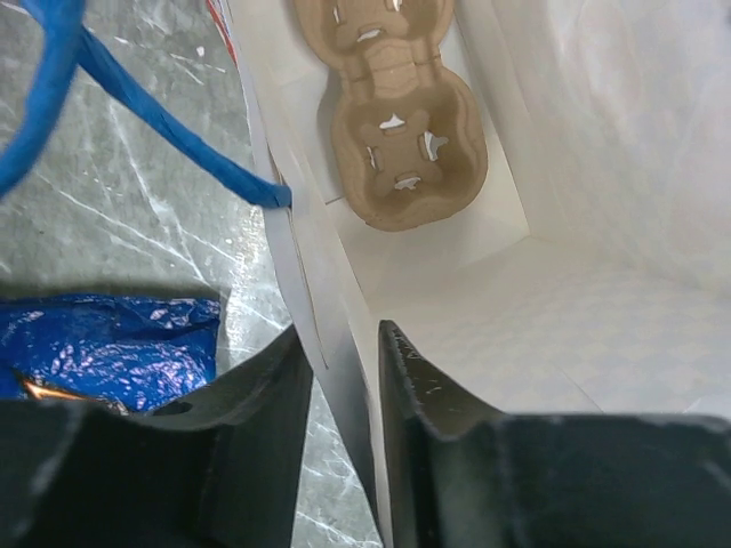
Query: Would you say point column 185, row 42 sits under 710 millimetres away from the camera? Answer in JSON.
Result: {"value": true}
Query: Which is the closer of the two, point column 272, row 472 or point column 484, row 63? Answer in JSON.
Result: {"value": "point column 272, row 472"}
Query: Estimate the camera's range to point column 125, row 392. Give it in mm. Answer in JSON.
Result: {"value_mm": 339}
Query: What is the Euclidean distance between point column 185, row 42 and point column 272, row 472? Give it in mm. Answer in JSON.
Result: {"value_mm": 344}
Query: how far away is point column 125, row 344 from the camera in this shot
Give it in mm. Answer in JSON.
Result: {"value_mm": 335}
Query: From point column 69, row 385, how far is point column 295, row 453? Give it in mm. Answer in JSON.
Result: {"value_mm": 303}
